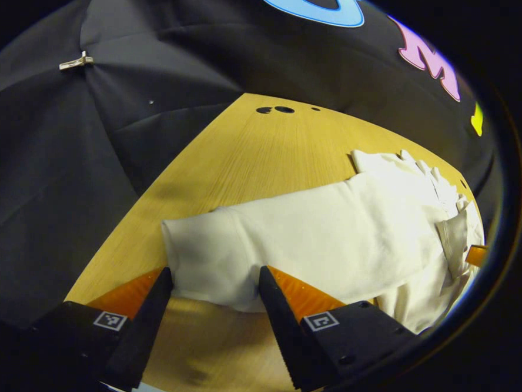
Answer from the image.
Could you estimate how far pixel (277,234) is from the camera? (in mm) Approx. 169 mm
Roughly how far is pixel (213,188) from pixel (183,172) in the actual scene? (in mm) Approx. 53 mm
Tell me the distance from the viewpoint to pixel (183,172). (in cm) Approx. 23.3 cm
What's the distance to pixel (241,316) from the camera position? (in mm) Approx. 119 mm
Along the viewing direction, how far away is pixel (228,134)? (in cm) Approx. 31.3 cm
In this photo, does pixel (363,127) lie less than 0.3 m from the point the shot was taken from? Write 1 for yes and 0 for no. 0
